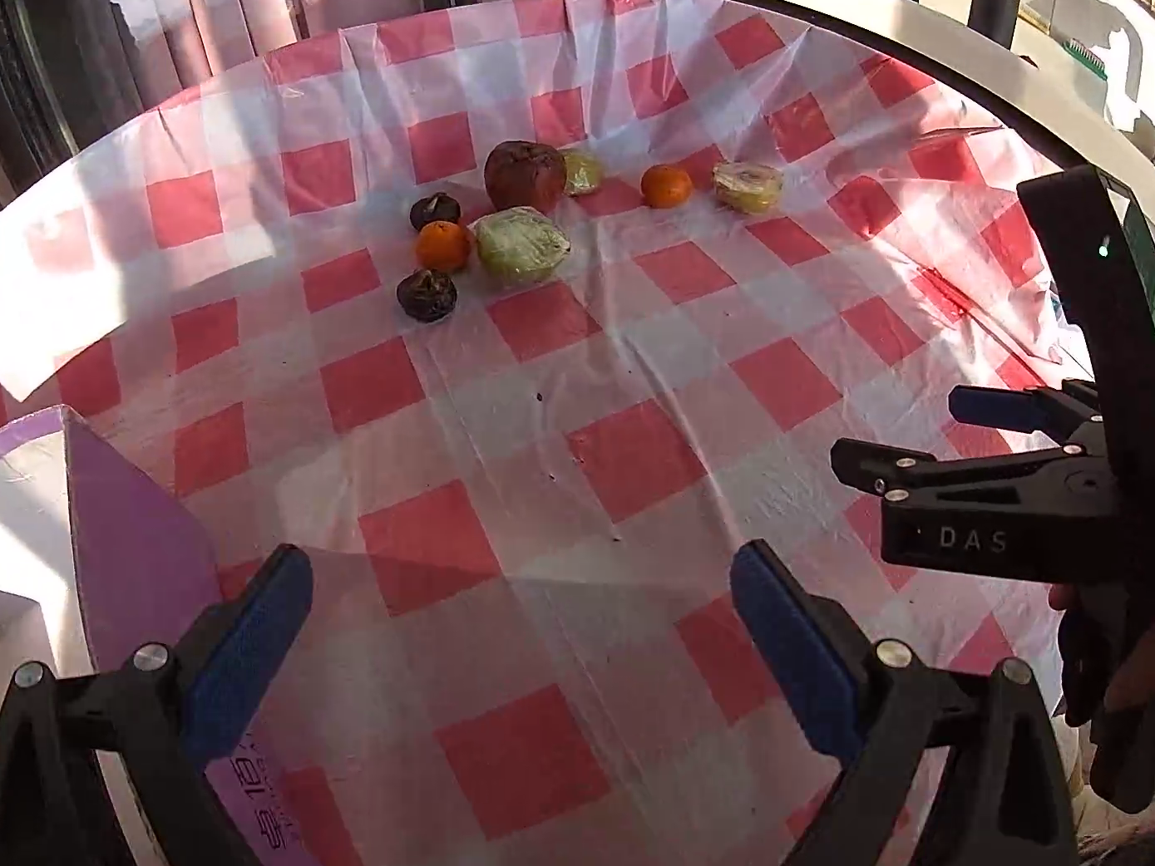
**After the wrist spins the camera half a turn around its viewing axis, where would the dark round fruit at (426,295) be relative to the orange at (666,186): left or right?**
right

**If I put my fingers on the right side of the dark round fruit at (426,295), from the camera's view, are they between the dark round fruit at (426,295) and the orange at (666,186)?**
yes

